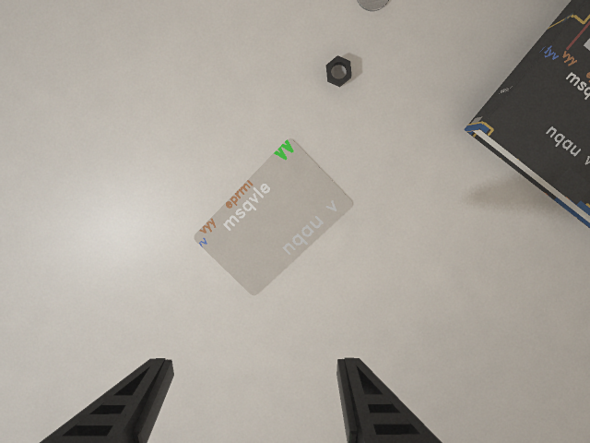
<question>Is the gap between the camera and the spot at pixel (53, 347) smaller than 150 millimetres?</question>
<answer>no</answer>
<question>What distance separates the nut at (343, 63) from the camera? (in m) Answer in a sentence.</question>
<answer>The nut at (343, 63) is at a depth of 0.184 metres.</answer>
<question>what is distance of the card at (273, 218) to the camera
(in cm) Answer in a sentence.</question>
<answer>From where the picture was taken, the card at (273, 218) is about 20.9 centimetres away.</answer>
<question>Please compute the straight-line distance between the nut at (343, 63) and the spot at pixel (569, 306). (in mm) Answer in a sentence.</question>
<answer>The vector from the nut at (343, 63) to the spot at pixel (569, 306) has a length of 192 millimetres.</answer>
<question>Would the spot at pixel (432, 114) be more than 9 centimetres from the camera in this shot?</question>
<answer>yes</answer>
